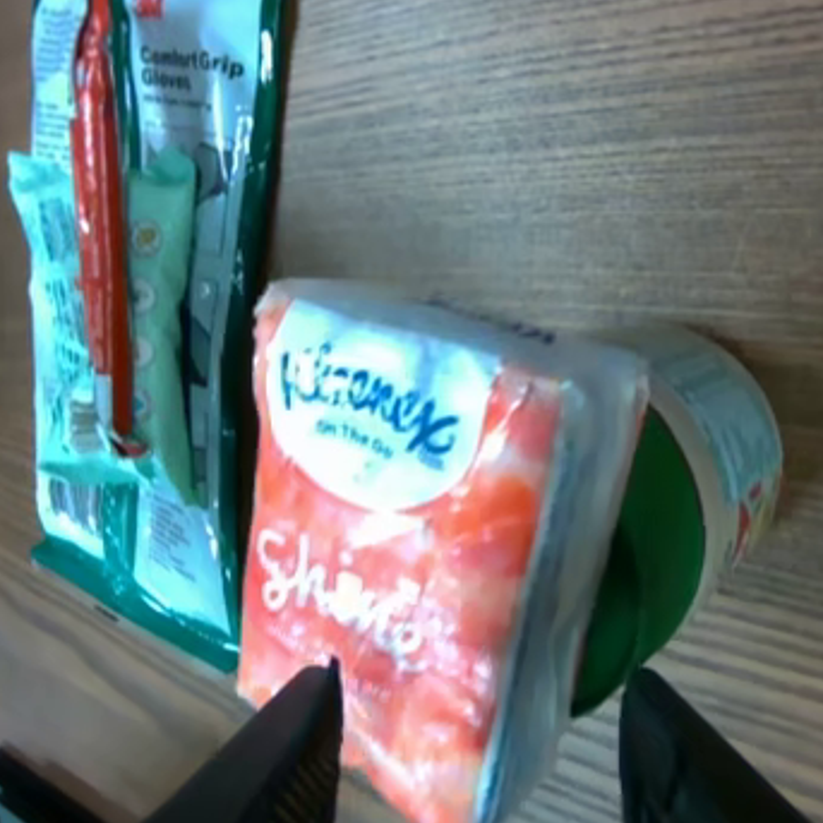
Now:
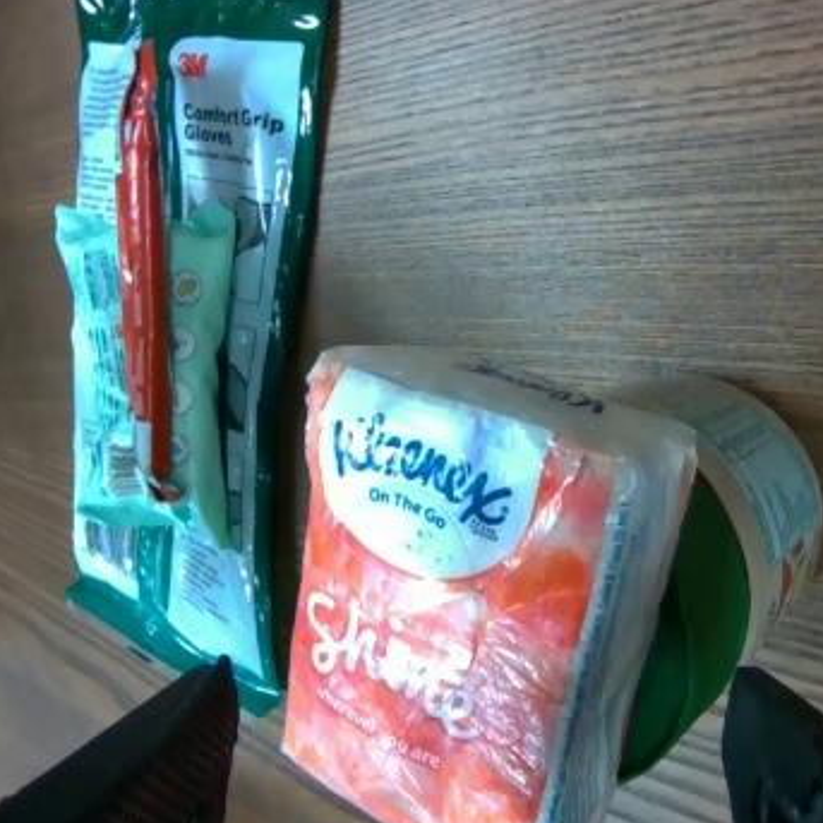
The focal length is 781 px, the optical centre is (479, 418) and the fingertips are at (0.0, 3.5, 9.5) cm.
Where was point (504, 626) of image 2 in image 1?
[452, 557]
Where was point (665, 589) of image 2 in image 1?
[617, 519]
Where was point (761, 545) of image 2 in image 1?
[718, 486]
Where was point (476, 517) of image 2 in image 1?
[423, 446]
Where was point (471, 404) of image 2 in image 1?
[419, 333]
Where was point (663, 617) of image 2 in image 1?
[615, 549]
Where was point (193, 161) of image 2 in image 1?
[151, 107]
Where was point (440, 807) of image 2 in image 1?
[390, 740]
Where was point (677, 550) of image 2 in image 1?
[629, 480]
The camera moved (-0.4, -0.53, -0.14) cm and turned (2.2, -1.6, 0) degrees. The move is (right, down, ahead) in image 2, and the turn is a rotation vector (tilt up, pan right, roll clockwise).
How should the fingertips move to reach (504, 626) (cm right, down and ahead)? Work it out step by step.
In image 1: (452, 557)
Lens distortion: small
Without the rotation = (452, 557) rotated by (-2.2, 1.6, 0) degrees = (474, 588)
Disparity in y = 588 - 626 = -38 px
Pixels from centre = 588 - 418 = 170 px
Depth = (focal length · move down - pixels from centre · move ahead) / disparity = (781 · (-0.53) - 170 · (-0.14)) / (-38) = (-413.93 - (-23.8)) / (-38) = -390.13 / (-38) = 10.3 cm
Right of the camera = (x - centre x) · depth / focal length = (504 - 479) · 10.3 / 781 = 0.3 cm
Down from the camera = (y - centre y) · depth / focal length = (626 - 418) · 10.3 / 781 = 2.7 cm
Offset = (right, down, depth) - fingertips = (0.3, 2.7, 10.3) - (0.0, 3.5, 9.5) = (0.3, -0.8, 0.8) cm
Between the fingers? maybe
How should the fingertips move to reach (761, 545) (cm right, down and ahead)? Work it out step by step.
In image 1: (718, 486)
Lens distortion: small
Without the rotation = (718, 486) rotated by (-2.2, 1.6, 0) degrees = (743, 517)
Disparity in y = 517 - 545 = -28 px
Pixels from centre = 517 - 418 = 99 px
Depth = (focal length · move down - pixels from centre · move ahead) / disparity = (781 · (-0.53) - 99 · (-0.14)) / (-28) = (-413.93 - (-13.86)) / (-28) = -400.07 / (-28) = 14.3 cm
Right of the camera = (x - centre x) · depth / focal length = (761 - 479) · 14.3 / 781 = 5.2 cm
Down from the camera = (y - centre y) · depth / focal length = (545 - 418) · 14.3 / 781 = 2.3 cm
Offset = (right, down, depth) - fingertips = (5.2, 2.3, 14.3) - (0.0, 3.5, 9.5) = (5.2, -1.2, 4.8) cm
Between the fingers? no
